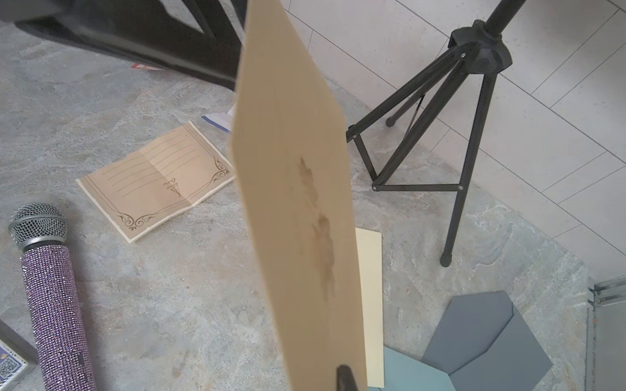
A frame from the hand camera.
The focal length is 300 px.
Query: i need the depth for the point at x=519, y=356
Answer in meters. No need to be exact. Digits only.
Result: 0.46
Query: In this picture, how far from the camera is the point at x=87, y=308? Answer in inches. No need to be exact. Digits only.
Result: 14
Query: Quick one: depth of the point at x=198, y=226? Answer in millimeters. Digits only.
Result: 442
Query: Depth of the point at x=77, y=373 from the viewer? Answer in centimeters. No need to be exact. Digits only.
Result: 30
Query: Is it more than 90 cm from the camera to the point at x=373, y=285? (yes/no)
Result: No
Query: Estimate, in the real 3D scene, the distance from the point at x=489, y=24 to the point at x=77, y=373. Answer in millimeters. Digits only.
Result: 534
